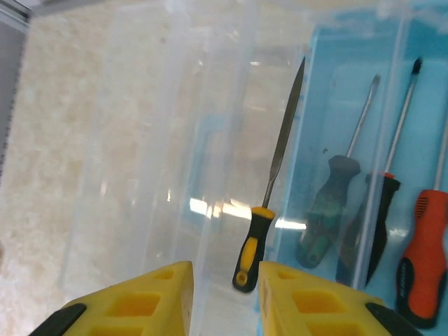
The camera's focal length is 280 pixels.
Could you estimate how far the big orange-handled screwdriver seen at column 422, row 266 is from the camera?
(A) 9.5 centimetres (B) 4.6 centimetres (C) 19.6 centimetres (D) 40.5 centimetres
(C) 19.6 centimetres
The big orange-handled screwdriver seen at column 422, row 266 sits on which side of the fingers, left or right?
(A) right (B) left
(A) right
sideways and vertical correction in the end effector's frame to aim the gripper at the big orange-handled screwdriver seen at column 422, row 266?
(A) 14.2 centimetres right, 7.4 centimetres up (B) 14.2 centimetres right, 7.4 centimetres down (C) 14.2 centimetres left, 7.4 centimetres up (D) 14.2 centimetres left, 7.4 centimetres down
(B) 14.2 centimetres right, 7.4 centimetres down
